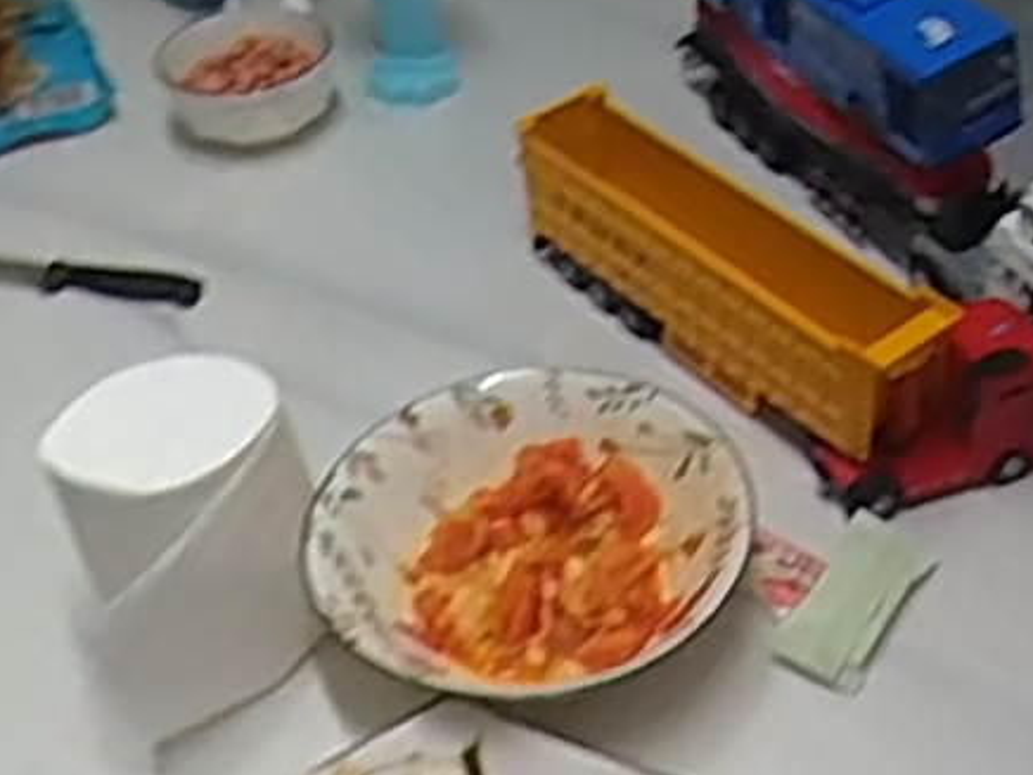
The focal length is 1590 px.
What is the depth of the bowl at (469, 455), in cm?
72.5
